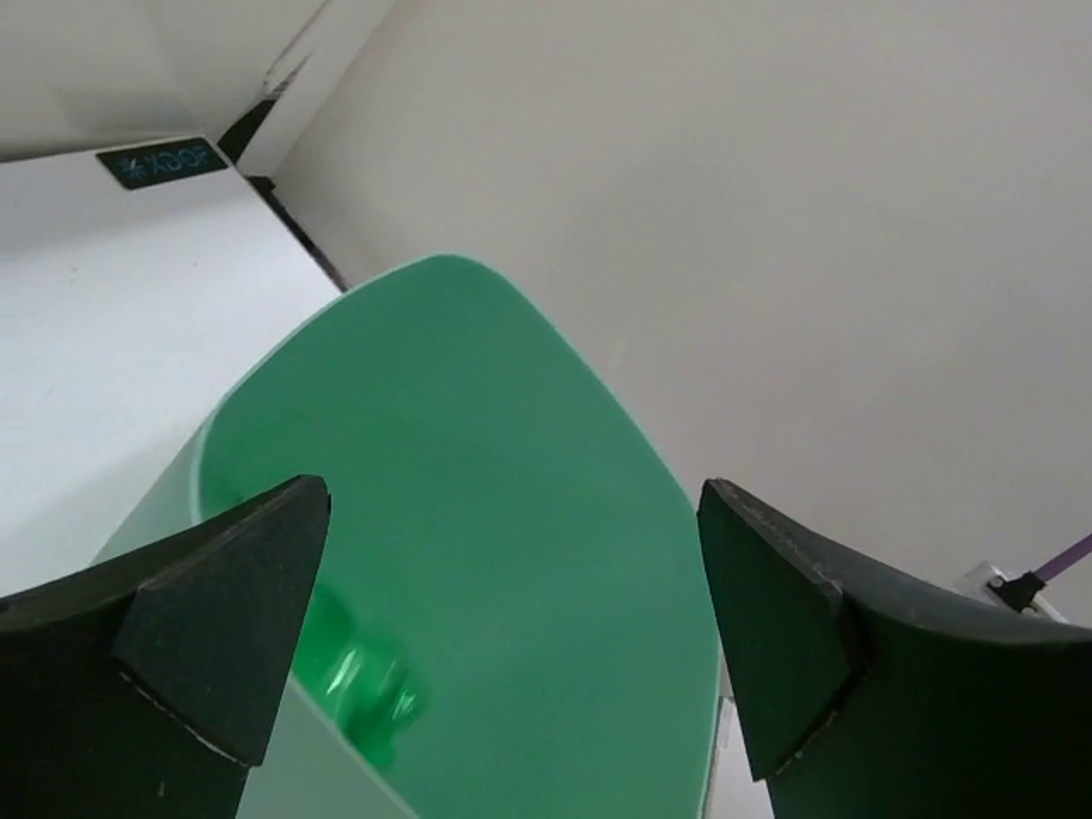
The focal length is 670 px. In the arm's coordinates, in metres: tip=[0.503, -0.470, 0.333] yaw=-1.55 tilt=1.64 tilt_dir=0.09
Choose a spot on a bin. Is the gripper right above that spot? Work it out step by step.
Bin: pixel (514, 550)
Spot straight below the gripper: (51, 784)
Offset right in the image ≈ 0.130 m
Offset up in the image ≈ 0.110 m
Image right, in the arm's axes = (cos(yaw), sin(yaw)) = (cos(-1.55), sin(-1.55)) = (0.021, -1.000)
Image up, in the arm's axes = (-sin(yaw), cos(yaw)) = (1.000, 0.021)
Move = offset right × image right + offset up × image up = 0.130 × (0.021, -1.000) + 0.110 × (1.000, 0.021) = (0.113, -0.128) m
Goal = tip + move = (0.503, -0.470) + (0.113, -0.128) = (0.616, -0.598) m
Distance to move = √(0.113² + (-0.128)²) = 0.171 m
Lined up (within 0.02 m)? 0.171 ≥ 0.02, so no
